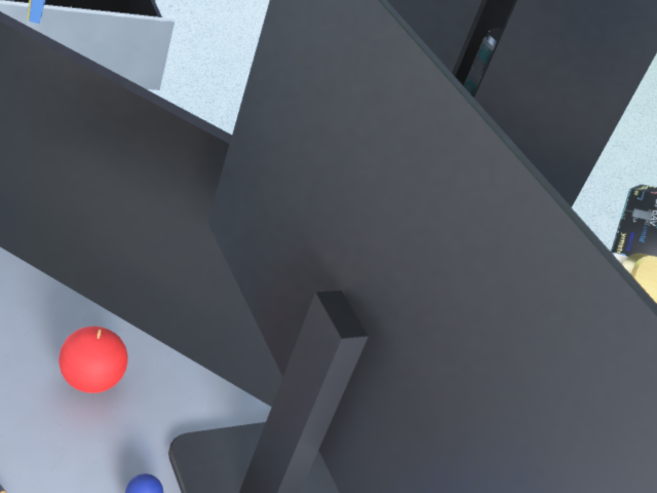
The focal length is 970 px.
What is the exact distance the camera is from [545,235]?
599 mm

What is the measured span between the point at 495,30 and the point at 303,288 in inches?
42.24

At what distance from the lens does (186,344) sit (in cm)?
133.5

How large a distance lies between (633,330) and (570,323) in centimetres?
5.0

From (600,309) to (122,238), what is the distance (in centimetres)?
85.2

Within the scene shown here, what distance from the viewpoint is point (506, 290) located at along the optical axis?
2.080 ft

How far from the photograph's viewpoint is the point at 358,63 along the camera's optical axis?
2.580ft

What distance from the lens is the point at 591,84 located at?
1.625 metres

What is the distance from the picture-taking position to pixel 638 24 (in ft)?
5.111

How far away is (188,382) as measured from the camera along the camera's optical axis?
107.4 centimetres

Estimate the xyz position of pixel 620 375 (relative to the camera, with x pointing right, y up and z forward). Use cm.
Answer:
(16.5, -7.3, 54.9)

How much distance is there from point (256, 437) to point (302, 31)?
428 mm

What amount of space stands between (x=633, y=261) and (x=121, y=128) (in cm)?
70.7

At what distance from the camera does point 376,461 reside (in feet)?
2.579

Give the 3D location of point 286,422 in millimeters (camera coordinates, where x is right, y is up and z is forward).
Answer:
(-37, -157, 867)

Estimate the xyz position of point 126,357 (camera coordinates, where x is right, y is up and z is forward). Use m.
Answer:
(-0.210, -0.116, 1.014)

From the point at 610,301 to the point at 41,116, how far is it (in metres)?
0.904

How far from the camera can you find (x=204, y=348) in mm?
1323
